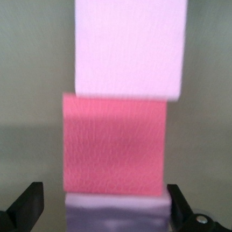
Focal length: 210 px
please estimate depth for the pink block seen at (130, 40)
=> 114 mm
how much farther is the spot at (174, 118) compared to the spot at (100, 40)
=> 66 mm
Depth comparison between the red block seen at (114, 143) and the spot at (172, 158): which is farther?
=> the spot at (172, 158)
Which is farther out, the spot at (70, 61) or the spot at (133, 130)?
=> the spot at (70, 61)
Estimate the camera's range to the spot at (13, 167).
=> 199 mm
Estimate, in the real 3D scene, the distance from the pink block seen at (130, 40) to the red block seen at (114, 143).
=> 59 mm
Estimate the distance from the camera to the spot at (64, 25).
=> 174 mm
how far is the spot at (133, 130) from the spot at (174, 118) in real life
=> 71 mm
